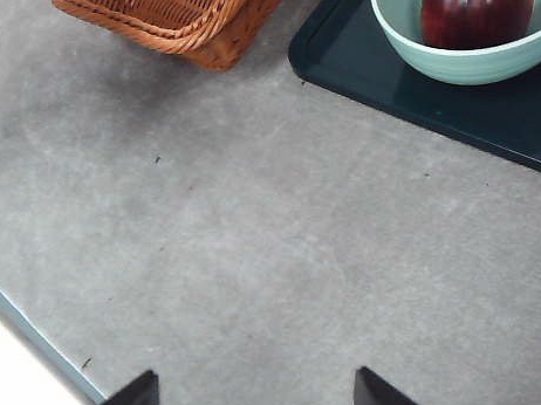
Should a planner that only sees the right half of the picture be able to grasp the plum @ (478, 9)? yes
Dragging the bowl @ (526, 52) to the left in the image: toward the centre or away from the centre? toward the centre
Suppose the left side of the image were blacked out. Would the part of the bowl @ (526, 52) be hidden? no
